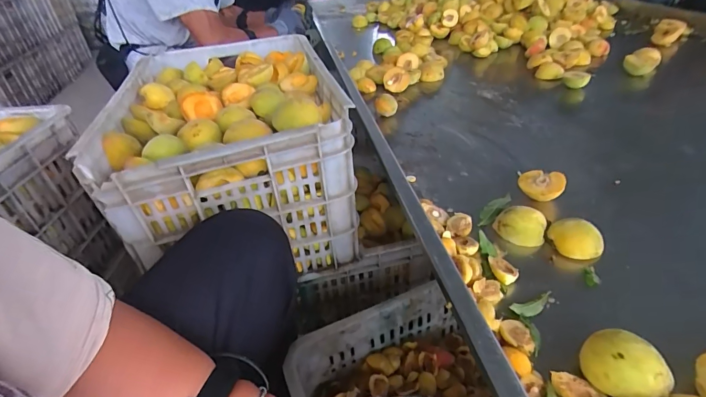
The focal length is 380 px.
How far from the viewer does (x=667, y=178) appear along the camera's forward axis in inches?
22.53

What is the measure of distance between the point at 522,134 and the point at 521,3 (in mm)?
787

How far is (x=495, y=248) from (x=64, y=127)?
685mm

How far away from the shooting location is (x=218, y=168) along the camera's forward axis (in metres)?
0.469

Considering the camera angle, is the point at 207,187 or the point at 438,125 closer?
the point at 207,187

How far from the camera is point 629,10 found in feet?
4.400

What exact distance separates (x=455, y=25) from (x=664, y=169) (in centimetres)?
91.3

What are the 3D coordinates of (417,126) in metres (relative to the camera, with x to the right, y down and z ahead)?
(0.134, -0.150, 0.793)

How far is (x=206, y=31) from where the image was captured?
0.942 meters

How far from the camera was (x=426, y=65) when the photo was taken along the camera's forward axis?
3.349 ft

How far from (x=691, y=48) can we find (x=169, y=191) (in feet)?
4.638

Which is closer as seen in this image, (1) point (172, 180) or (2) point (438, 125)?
(1) point (172, 180)

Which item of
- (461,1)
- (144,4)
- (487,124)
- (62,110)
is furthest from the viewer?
(461,1)

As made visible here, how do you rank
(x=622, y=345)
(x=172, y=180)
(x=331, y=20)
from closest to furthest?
(x=622, y=345) < (x=172, y=180) < (x=331, y=20)

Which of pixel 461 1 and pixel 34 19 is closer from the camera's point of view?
pixel 461 1

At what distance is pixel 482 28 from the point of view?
122.8cm

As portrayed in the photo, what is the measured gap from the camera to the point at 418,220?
48.2 centimetres

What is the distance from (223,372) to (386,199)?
606 mm

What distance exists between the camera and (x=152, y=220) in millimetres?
493

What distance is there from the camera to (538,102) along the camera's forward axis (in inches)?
33.69

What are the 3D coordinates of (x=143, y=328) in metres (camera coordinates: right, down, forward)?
(-0.178, 0.110, 0.322)

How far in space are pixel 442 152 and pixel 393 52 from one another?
0.557 meters

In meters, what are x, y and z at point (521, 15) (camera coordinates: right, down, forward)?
(0.563, -0.614, 1.272)
